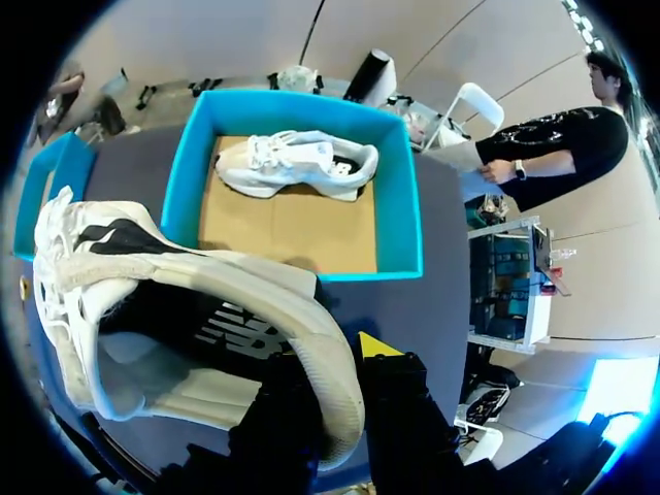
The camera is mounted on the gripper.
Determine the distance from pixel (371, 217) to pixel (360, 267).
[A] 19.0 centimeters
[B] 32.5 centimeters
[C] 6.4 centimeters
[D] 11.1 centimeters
D
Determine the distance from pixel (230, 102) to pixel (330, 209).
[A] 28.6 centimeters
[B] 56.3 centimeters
A
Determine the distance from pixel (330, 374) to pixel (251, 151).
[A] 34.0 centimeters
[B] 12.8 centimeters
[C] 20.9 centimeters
A
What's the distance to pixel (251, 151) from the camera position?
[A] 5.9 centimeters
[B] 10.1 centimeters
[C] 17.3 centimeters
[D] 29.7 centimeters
D
